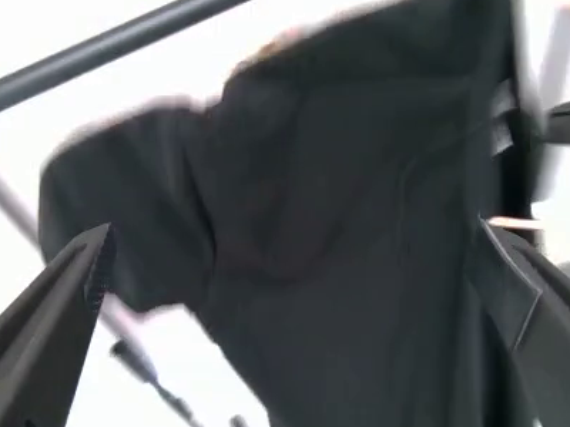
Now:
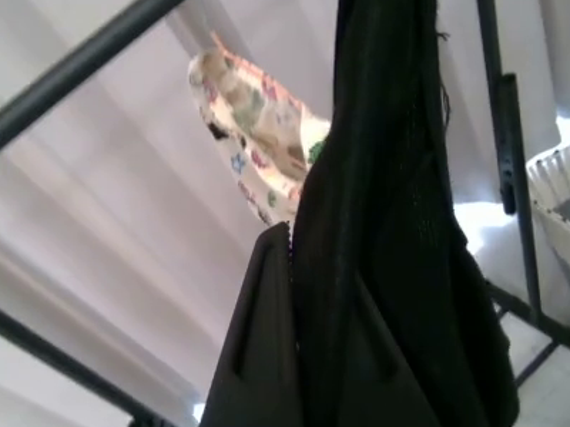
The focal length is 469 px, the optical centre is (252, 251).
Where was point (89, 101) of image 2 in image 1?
hidden
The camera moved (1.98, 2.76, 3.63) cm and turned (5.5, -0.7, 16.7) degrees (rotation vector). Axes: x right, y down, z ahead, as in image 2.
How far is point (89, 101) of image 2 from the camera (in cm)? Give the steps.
In image 1: hidden, so can't triangulate
Depth by eye ≈ 81.3 cm
